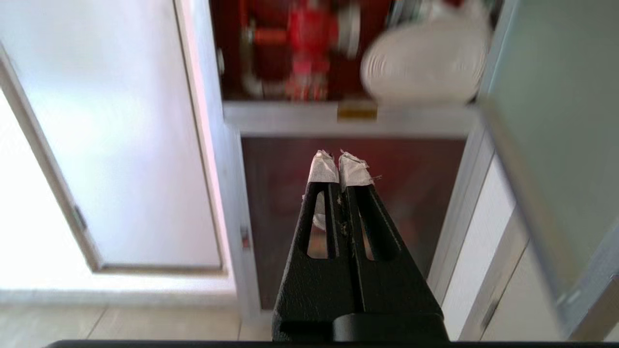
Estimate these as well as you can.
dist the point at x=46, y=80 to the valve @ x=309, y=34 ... 83 cm
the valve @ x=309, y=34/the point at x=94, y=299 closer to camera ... The valve @ x=309, y=34
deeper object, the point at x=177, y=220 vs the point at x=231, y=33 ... The point at x=177, y=220
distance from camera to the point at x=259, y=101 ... 78 cm
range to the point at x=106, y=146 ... 104 cm
